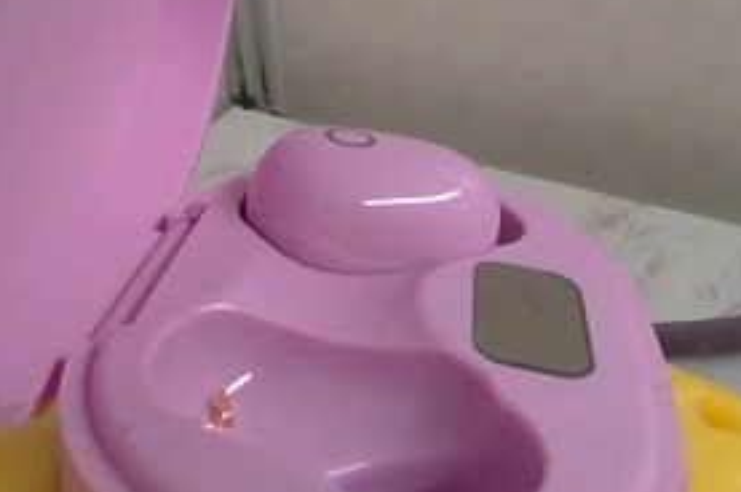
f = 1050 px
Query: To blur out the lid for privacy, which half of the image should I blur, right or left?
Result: Left
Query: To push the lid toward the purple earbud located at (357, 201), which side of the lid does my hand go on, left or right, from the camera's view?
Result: Left
